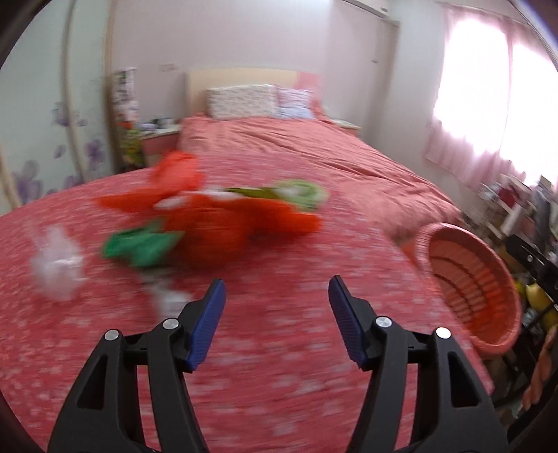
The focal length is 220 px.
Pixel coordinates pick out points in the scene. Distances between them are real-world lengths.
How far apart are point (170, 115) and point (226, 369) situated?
2412 millimetres

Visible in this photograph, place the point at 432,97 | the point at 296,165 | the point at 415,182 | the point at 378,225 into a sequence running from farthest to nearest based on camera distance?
the point at 432,97
the point at 415,182
the point at 378,225
the point at 296,165

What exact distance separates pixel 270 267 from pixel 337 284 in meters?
0.127

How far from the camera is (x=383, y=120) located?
2582 millimetres

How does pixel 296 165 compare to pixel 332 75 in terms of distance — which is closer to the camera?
pixel 296 165

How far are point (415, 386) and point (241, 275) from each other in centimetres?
20.6

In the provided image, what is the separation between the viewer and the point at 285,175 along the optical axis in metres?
0.399

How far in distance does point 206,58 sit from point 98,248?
7.513 ft

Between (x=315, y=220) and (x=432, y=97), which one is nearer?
(x=315, y=220)

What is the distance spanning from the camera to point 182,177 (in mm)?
272

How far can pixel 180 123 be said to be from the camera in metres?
1.806

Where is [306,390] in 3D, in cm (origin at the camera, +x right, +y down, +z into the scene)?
(2.1, 12.5, 12.8)

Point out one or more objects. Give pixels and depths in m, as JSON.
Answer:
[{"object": "red patterned tabletop", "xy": [272, 376], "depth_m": 0.137}]

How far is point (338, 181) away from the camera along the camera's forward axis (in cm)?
96.8

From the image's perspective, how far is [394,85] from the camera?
2.192m

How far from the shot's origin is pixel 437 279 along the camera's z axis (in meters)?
0.396

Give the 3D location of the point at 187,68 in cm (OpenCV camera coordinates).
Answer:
(-92.3, -161.7, 159.8)

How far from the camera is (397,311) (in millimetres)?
187
